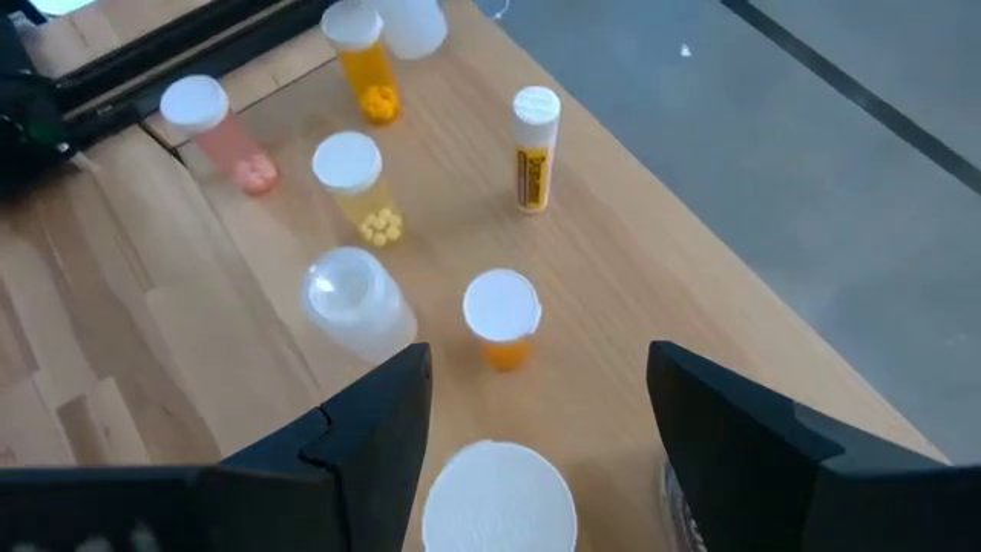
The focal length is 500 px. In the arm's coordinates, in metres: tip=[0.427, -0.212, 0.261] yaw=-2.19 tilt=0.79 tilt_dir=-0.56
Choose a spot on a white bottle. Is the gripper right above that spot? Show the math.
White bottle: at (356, 305)
Where the gripper would land: (539, 432)
Error right in the picture ≈ -0.067 m
Error up in the picture ≈ 0.037 m
Picture right, in the arm's axes = (cos(yaw), sin(yaw)) = (cos(-2.19), sin(-2.19)) = (-0.580, -0.814)
Picture up, in the arm's axes = (-sin(yaw), cos(yaw)) = (0.814, -0.580)
Move = error right × picture right + error up × picture up = -0.067 × (-0.580, -0.814) + 0.037 × (0.814, -0.580) = (0.069, 0.033) m
New position = tip + move = (0.427, -0.212) + (0.069, 0.033) = (0.496, -0.179) m
Length of the move = √(0.069² + 0.033²) = 0.076 m
Lined up (within 0.02 m)? 0.076 ≥ 0.02, so no
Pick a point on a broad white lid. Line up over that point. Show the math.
Broad white lid: at (501, 307)
Where the gripper would land: (539, 432)
Error right in the picture ≈ -0.013 m
Error up in the picture ≈ 0.032 m
Picture right, in the arm's axes = (cos(yaw), sin(yaw)) = (cos(-2.19), sin(-2.19)) = (-0.580, -0.814)
Picture up, in the arm's axes = (-sin(yaw), cos(yaw)) = (0.814, -0.580)
Move = error right × picture right + error up × picture up = -0.013 × (-0.580, -0.814) + 0.032 × (0.814, -0.580) = (0.034, -0.008) m
New position = tip + move = (0.427, -0.212) + (0.034, -0.008) = (0.461, -0.220) m
Length of the move = √(0.034² + (-0.008)²) = 0.035 m
Lined up already (within 0.02 m)? 0.035 ≥ 0.02, so no
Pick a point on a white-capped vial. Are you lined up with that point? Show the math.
White-capped vial: at (537, 106)
Where the gripper would land: (539, 432)
Error right in the picture ≈ 0.000 m
Error up in the picture ≈ 0.110 m
Picture right, in the arm's axes = (cos(yaw), sin(yaw)) = (cos(-2.19), sin(-2.19)) = (-0.580, -0.814)
Picture up, in the arm's axes = (-sin(yaw), cos(yaw)) = (0.814, -0.580)
Move = error right × picture right + error up × picture up = 0.000 × (-0.580, -0.814) + 0.110 × (0.814, -0.580) = (0.090, -0.064) m
New position = tip + move = (0.427, -0.212) + (0.090, -0.064) = (0.517, -0.276) m
Length of the move = √(0.090² + (-0.064)²) = 0.110 m
Lined up (within 0.02 m)? 0.110 ≥ 0.02, so no
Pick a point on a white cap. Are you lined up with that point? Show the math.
White cap: at (348, 155)
Where the gripper would land: (539, 432)
Error right in the picture ≈ -0.074 m
Error up in the picture ≈ 0.097 m
Picture right, in the arm's axes = (cos(yaw), sin(yaw)) = (cos(-2.19), sin(-2.19)) = (-0.580, -0.814)
Picture up, in the arm's axes = (-sin(yaw), cos(yaw)) = (0.814, -0.580)
Move = error right × picture right + error up × picture up = -0.074 × (-0.580, -0.814) + 0.097 × (0.814, -0.580) = (0.122, 0.004) m
New position = tip + move = (0.427, -0.212) + (0.122, 0.004) = (0.549, -0.208) m
Length of the move = √(0.122² + 0.004²) = 0.122 m
Lined up (within 0.02 m)? 0.122 ≥ 0.02, so no
